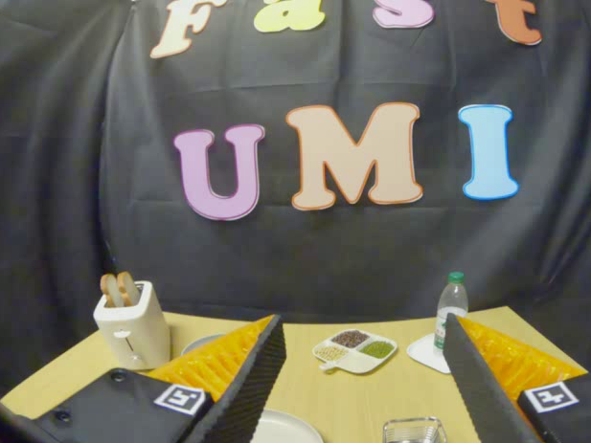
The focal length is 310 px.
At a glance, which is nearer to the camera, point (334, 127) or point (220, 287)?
point (334, 127)

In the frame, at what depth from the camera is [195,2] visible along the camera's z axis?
857 millimetres

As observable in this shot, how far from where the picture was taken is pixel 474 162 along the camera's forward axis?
2.453 feet

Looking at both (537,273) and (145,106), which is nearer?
(537,273)

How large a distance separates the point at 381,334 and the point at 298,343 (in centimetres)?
20.5

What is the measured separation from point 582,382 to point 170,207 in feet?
3.363

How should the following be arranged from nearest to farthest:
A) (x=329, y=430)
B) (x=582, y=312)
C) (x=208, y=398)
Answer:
(x=208, y=398) → (x=329, y=430) → (x=582, y=312)

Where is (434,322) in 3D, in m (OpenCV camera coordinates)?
(0.345, 0.312, 0.721)

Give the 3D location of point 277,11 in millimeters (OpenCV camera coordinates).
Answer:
(-112, -773, 806)

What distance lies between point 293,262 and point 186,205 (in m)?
0.385

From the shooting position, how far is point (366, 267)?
858mm

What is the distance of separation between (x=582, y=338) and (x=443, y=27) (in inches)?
50.59

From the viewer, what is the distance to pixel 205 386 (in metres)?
0.087

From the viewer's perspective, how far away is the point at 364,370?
555mm

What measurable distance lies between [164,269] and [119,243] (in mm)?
220

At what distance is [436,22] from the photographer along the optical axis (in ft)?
2.312

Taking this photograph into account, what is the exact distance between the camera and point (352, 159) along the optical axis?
0.820 m

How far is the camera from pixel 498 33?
65.7cm

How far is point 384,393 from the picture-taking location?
479 mm

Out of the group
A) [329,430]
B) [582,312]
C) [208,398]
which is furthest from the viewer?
[582,312]

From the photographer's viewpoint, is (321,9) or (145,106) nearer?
(321,9)

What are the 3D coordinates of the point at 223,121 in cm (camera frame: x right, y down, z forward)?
(-22.7, -33.2, 87.7)

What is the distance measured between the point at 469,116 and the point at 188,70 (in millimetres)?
897
